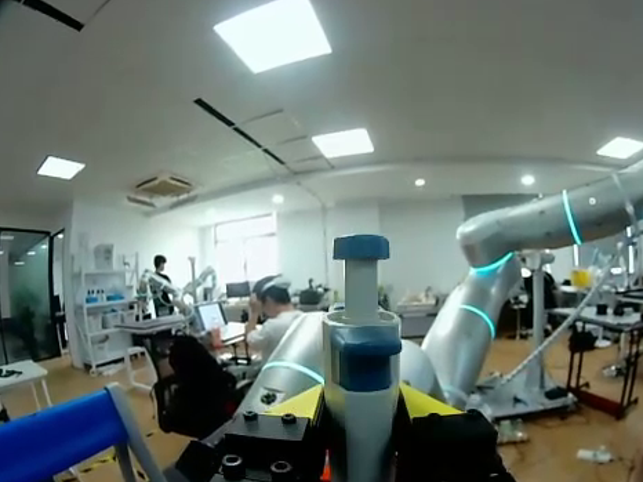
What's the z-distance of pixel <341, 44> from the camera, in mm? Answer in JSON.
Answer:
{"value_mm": 1667}
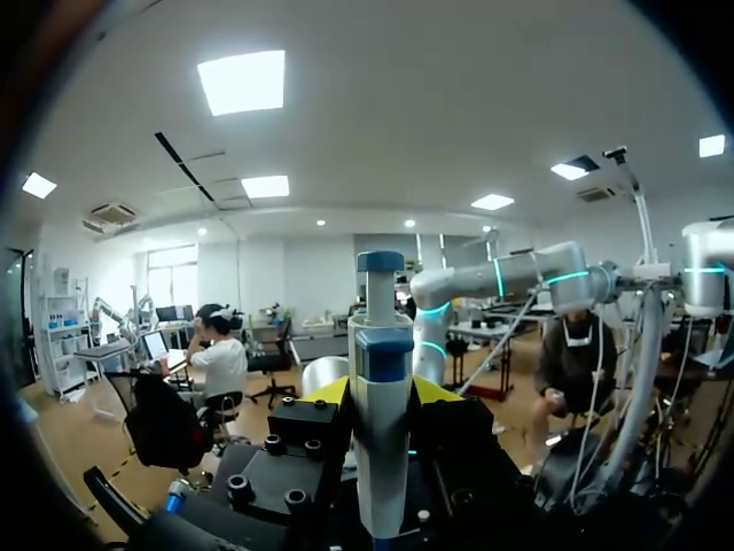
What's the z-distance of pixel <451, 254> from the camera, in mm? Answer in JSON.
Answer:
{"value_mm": 6233}
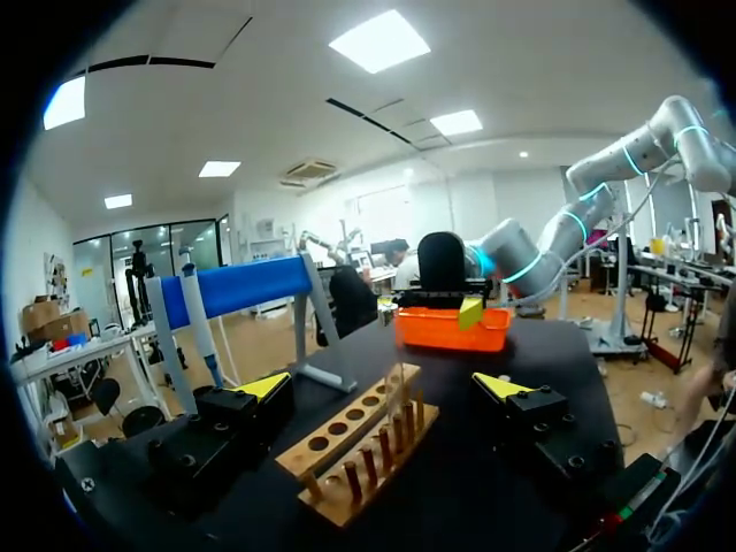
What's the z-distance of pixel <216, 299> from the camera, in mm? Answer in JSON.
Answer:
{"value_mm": 287}
